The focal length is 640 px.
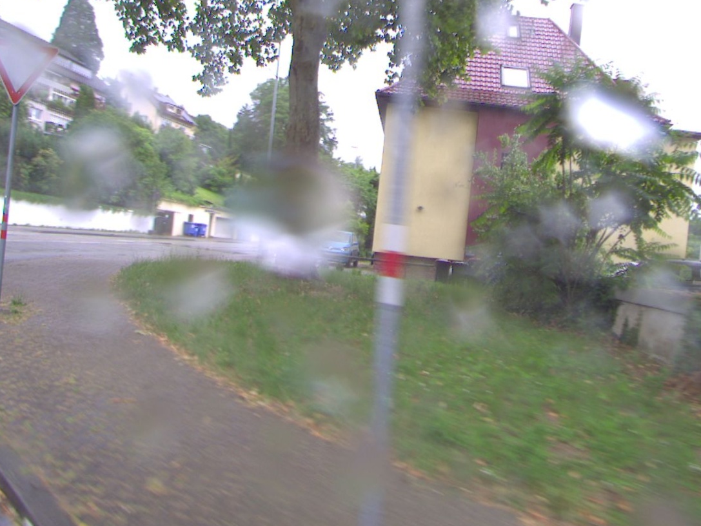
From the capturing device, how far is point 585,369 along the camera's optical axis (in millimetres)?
6948

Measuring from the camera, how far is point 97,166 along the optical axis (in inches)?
1640

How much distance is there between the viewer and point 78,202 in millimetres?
40424

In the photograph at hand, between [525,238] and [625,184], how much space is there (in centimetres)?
289

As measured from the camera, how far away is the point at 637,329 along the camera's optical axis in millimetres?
9189

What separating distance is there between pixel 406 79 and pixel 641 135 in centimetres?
1088

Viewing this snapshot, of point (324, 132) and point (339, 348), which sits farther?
point (324, 132)

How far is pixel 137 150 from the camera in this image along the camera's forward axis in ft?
169

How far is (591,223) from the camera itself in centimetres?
1316

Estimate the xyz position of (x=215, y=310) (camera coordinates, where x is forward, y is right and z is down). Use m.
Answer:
(9.09, -1.89, 0.63)

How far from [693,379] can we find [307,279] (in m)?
6.71

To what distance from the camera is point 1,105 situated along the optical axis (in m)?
39.3

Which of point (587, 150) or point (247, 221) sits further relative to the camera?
point (247, 221)

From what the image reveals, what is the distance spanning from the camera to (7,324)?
7452mm

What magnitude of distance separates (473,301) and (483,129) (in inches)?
501

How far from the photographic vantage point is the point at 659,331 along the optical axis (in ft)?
27.6

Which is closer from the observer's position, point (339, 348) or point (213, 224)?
point (339, 348)

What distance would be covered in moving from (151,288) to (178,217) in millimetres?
51567

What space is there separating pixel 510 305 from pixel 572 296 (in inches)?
78.9

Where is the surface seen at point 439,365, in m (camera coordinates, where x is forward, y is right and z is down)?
(6.70, 0.95, 1.04)

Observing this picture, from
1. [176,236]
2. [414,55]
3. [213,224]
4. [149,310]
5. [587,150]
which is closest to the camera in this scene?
[414,55]

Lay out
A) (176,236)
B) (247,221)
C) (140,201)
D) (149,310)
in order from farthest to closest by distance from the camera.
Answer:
1. (247,221)
2. (176,236)
3. (140,201)
4. (149,310)

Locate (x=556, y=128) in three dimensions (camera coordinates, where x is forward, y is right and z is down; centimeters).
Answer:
(1338, 444, -277)
